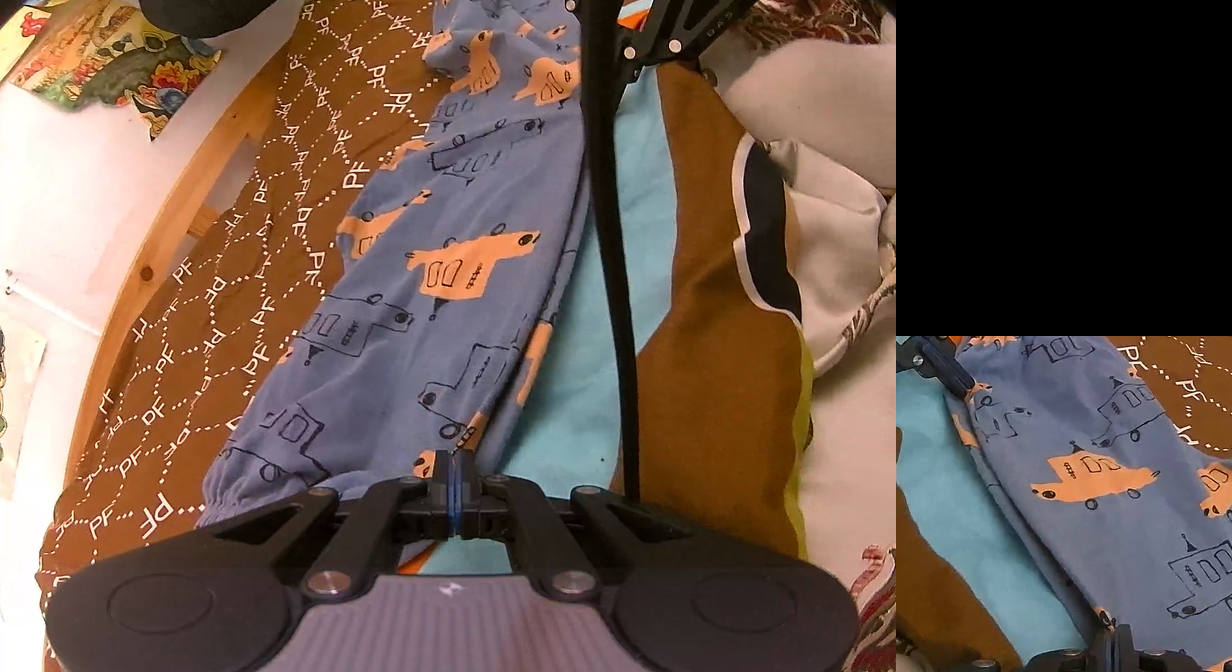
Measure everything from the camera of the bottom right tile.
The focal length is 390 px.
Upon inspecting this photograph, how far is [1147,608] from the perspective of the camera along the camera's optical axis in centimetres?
18.5

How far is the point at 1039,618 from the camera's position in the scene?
16.5 centimetres

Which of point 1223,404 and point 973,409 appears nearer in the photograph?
point 973,409

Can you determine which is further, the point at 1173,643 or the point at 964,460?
the point at 964,460

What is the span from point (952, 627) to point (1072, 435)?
199 mm

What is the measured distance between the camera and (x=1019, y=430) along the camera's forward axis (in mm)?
275

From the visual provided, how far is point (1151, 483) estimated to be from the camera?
27.4 centimetres

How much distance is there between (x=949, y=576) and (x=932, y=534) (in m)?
0.050

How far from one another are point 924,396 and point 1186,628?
0.753ft

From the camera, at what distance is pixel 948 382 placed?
0.858ft

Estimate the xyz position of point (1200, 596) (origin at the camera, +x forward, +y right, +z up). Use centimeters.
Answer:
(20.5, 7.4, -5.0)

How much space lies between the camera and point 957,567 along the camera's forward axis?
0.174m

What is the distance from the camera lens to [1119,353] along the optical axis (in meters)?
0.341

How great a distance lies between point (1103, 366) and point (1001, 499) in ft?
0.584

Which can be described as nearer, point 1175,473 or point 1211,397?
point 1175,473

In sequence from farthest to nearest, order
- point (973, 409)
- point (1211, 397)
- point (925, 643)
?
1. point (1211, 397)
2. point (973, 409)
3. point (925, 643)

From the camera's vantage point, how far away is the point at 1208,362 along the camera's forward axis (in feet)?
1.422

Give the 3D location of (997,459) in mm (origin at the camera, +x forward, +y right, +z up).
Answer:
(238, -41, 27)

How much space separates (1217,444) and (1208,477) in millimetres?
74

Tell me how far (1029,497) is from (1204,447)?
0.640ft

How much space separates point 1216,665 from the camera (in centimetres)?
16.9

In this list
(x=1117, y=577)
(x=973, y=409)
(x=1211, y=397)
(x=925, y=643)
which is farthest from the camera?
(x=1211, y=397)

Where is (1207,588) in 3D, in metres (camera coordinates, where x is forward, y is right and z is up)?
(0.210, 0.080, -0.047)
